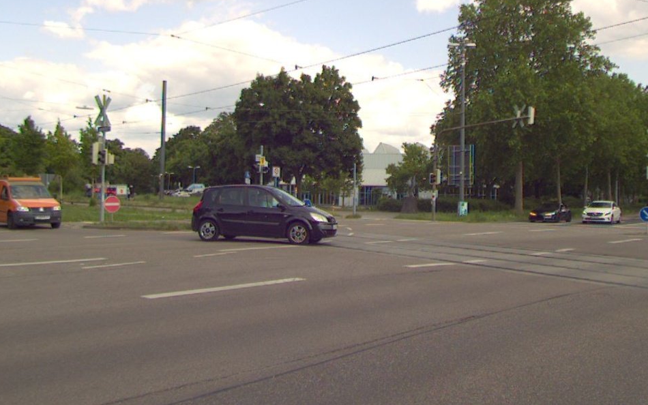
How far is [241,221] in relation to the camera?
61.4 ft

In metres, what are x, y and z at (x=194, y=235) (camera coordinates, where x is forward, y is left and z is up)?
(19.16, 3.70, -0.89)

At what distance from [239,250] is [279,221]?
4030 millimetres

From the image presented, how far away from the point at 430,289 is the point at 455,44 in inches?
1835

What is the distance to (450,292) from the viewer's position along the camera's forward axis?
30.2ft

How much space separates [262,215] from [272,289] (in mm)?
9354

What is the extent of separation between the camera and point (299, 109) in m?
57.9

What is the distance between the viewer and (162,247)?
49.4 ft

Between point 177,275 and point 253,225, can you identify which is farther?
point 253,225

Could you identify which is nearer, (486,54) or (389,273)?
(389,273)

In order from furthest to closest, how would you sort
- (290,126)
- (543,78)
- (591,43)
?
1. (290,126)
2. (591,43)
3. (543,78)

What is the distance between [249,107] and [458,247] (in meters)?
45.1

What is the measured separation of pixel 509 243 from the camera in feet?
61.5

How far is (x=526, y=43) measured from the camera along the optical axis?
1969 inches

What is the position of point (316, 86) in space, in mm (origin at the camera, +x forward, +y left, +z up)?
(60878, 637, 10136)

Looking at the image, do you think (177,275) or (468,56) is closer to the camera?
(177,275)

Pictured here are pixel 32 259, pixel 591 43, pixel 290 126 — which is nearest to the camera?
pixel 32 259

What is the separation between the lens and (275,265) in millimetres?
11850

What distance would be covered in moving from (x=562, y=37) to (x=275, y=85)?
80.4ft

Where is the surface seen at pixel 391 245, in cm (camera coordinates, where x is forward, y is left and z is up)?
(1756, -174, -105)

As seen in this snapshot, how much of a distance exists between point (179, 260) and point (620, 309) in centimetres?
745

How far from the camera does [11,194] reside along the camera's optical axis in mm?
24410

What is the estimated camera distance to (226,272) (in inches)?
434
